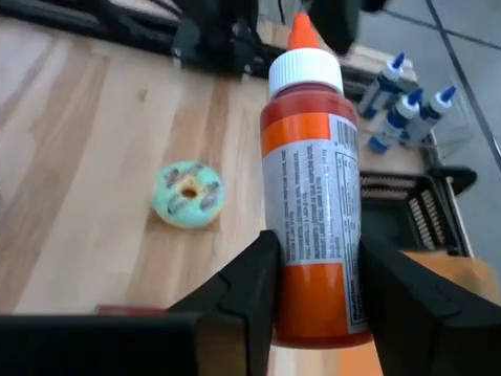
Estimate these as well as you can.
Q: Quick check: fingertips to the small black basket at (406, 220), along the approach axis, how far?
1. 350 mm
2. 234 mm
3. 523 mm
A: 1.
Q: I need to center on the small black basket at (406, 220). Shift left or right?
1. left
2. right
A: 2.
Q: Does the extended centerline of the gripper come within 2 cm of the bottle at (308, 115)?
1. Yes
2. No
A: 2.
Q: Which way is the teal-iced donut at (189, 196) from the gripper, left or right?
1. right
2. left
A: 2.
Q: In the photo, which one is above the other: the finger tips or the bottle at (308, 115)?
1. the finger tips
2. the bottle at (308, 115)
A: 2.
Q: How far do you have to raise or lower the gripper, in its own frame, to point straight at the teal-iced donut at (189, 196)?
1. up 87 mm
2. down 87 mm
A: 2.
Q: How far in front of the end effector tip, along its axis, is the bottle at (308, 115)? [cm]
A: 1.0 cm.
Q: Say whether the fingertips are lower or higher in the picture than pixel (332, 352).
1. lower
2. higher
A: 2.
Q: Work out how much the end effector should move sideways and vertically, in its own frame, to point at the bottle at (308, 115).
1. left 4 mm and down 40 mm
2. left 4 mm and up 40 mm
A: 2.
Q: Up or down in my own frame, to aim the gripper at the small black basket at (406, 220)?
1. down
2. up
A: 1.
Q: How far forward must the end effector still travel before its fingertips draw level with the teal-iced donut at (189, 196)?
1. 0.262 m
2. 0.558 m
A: 1.
